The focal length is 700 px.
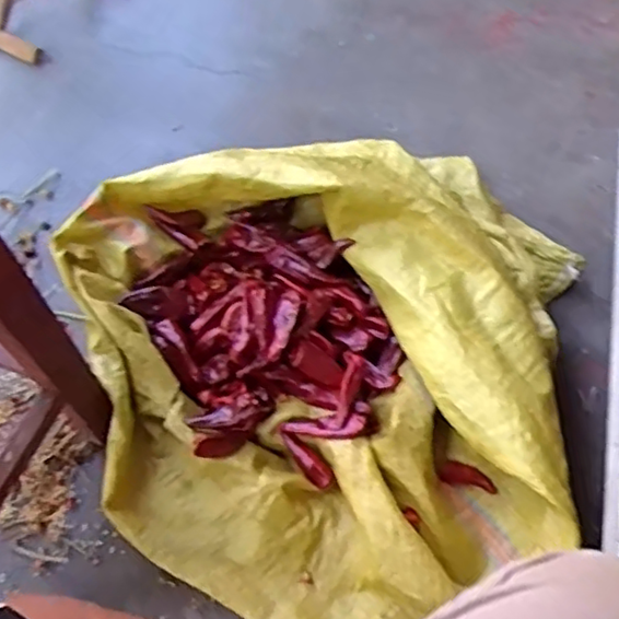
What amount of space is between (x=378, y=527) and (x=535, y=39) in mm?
1075

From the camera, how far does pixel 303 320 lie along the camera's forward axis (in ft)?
2.823

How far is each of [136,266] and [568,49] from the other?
0.969 metres

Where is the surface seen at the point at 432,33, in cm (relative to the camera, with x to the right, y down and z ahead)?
(25.7, -57.6, 141.9)

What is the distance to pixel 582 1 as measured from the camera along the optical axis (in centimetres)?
140.6

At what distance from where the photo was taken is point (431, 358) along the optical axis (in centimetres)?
78.3

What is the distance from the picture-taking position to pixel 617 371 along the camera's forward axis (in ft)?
2.054

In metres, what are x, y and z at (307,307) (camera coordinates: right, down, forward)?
(-0.002, -0.003, 0.864)

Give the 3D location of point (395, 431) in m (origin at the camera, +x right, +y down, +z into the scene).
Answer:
(0.095, 0.133, 0.778)

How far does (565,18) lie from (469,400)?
3.347 feet

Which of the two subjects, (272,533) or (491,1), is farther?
(491,1)

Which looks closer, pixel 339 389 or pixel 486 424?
pixel 486 424

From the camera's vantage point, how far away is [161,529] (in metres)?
0.843

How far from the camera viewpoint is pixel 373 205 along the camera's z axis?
825 millimetres

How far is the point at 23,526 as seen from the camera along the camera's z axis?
88.5cm

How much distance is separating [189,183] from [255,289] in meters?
0.174

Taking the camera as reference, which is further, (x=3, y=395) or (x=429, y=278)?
(x=3, y=395)

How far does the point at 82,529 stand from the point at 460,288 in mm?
542

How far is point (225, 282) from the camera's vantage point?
0.952 metres

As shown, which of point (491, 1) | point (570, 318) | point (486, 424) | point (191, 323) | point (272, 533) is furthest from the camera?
point (491, 1)

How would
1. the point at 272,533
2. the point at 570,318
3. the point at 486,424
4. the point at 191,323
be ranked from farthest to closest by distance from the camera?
1. the point at 570,318
2. the point at 191,323
3. the point at 272,533
4. the point at 486,424

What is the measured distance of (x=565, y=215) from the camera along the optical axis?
3.655 feet

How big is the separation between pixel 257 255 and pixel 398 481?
0.353 meters
